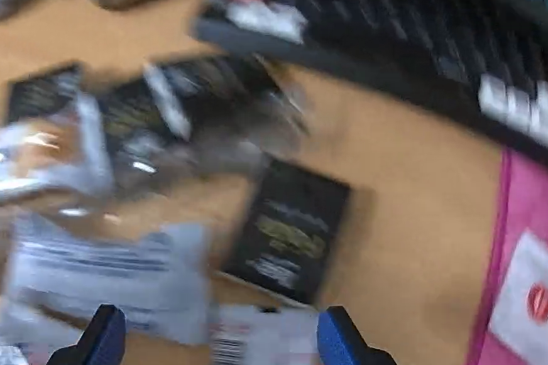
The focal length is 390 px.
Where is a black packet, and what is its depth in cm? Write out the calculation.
Location: (292, 230)
Opposite edges: (265, 291), (312, 170)
Size in pixels = sqrt((312 - 265)**2 + (291 - 170)**2) = 130 px
Actual size ~ 6.1 cm
Distance = focal length * actual size / size in pixels = 390 * 6.1 / 130 = 18.3 cm
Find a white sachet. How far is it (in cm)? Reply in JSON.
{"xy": [537, 299], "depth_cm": 15.3}
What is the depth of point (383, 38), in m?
0.20
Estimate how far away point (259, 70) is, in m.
0.21
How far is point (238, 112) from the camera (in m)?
0.19
